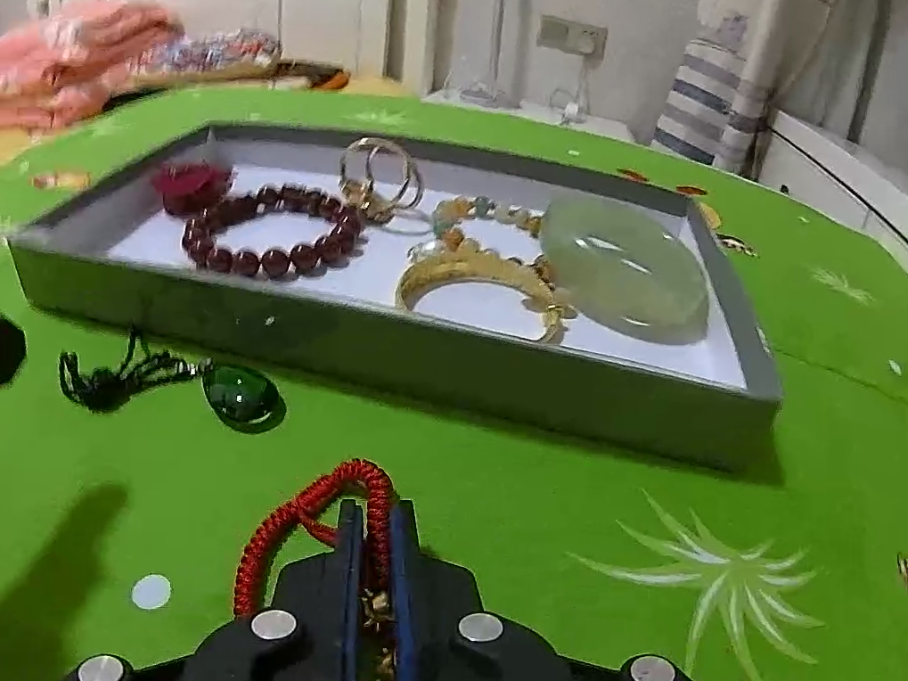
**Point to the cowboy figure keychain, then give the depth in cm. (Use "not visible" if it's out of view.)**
not visible

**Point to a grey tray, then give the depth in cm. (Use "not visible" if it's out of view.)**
(371, 340), 16 cm

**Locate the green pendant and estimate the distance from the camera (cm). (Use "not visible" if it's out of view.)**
(241, 398), 16 cm

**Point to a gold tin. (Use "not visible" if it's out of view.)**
not visible

